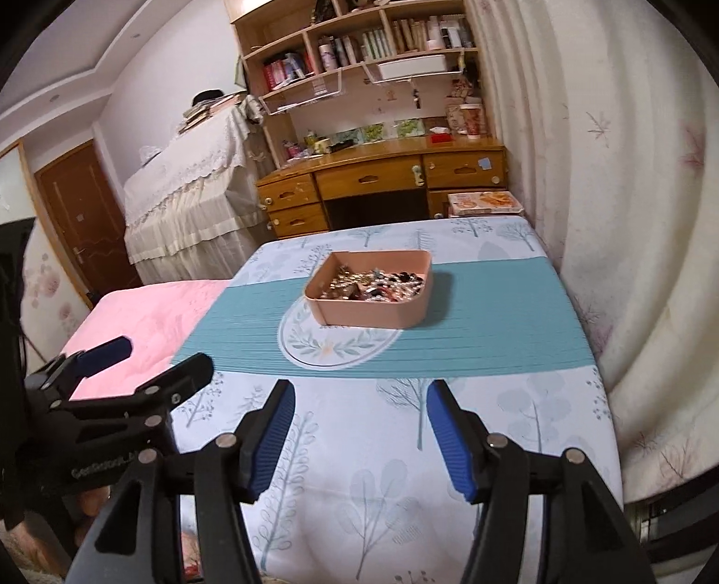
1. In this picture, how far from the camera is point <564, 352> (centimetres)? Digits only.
26.6
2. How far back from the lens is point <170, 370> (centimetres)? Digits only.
11.3
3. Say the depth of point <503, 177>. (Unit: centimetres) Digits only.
98.8
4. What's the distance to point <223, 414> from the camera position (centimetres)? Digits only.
32.3
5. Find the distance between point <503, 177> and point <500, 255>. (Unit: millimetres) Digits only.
760
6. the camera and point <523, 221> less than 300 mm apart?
No.
